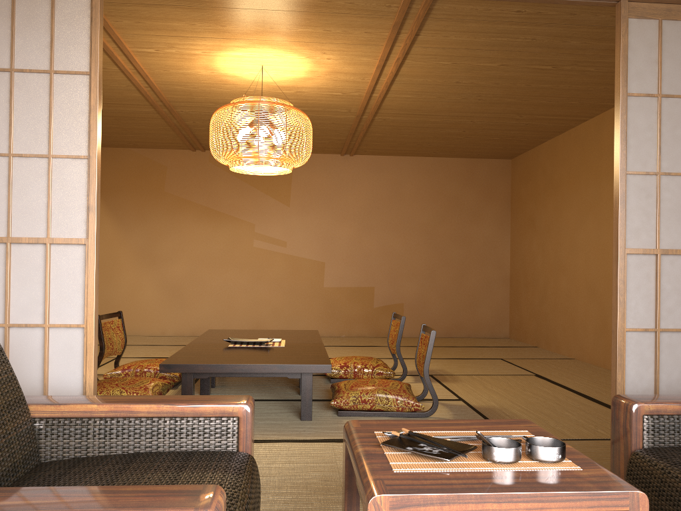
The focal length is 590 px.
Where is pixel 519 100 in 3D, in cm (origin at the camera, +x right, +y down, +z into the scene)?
(164, -154, 542)

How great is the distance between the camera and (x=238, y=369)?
3.43m

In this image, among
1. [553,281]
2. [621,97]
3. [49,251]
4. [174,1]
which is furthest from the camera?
[553,281]

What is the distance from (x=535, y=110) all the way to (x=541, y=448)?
5113 millimetres

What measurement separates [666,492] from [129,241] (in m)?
7.36

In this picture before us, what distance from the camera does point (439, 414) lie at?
3779 mm

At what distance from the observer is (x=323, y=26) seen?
385cm

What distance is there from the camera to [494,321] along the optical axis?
27.0 ft

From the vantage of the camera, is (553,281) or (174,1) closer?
(174,1)

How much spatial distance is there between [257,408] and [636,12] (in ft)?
9.86

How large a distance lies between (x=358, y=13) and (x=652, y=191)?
2.00m

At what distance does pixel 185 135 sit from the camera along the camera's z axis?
706cm

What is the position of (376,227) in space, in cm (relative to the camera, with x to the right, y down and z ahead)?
(49, -54, 812)

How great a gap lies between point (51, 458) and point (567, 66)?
4.36 m

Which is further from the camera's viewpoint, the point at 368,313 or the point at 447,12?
the point at 368,313

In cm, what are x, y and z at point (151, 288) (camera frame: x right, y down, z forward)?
(-252, 28, 788)

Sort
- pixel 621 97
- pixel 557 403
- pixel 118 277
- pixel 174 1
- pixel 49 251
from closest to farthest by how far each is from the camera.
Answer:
pixel 49 251 → pixel 621 97 → pixel 174 1 → pixel 557 403 → pixel 118 277

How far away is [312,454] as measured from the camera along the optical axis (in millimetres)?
2918

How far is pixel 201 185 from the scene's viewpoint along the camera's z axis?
793cm

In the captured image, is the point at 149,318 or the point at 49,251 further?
the point at 149,318

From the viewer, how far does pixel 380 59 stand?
4375 mm

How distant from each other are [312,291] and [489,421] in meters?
6.46

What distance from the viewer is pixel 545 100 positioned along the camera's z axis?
5414 millimetres
